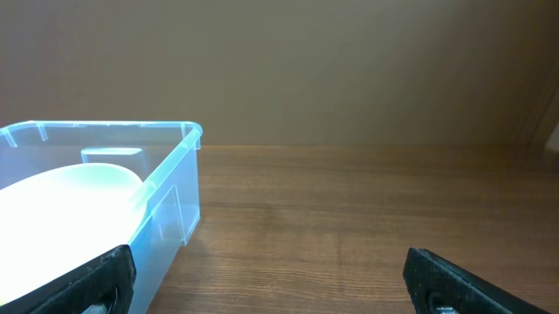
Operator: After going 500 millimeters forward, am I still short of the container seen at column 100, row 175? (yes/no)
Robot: no
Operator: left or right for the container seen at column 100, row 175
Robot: left
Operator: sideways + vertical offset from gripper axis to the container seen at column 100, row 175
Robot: left: 221 millimeters, down: 96 millimeters
